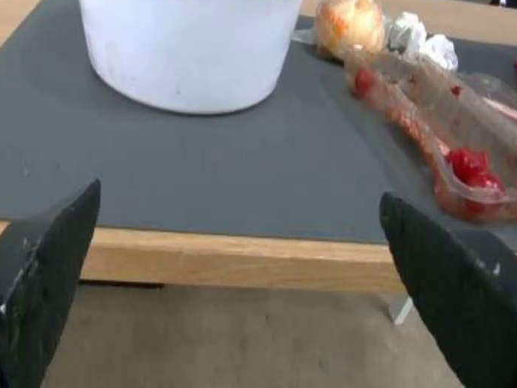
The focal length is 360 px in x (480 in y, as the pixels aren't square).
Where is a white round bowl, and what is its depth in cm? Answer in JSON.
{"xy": [188, 22], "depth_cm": 27.2}
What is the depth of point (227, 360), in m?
1.13
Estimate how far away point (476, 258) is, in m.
0.09
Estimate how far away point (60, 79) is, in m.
0.34
